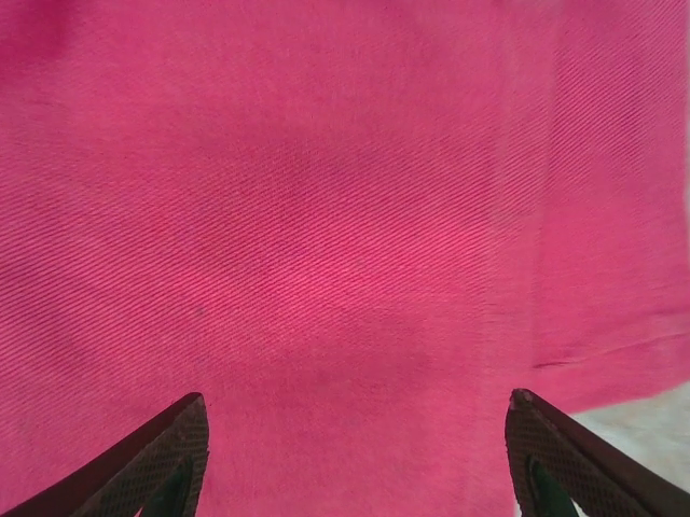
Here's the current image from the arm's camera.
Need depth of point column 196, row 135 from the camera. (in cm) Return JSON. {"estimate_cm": 13.0}
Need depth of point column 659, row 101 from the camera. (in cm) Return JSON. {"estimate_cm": 15.0}
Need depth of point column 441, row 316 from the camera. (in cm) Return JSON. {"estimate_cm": 14.7}
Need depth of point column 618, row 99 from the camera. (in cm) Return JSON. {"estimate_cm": 14.7}
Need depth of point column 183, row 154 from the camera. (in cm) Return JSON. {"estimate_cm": 13.0}
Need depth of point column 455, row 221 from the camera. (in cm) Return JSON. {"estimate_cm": 14.5}
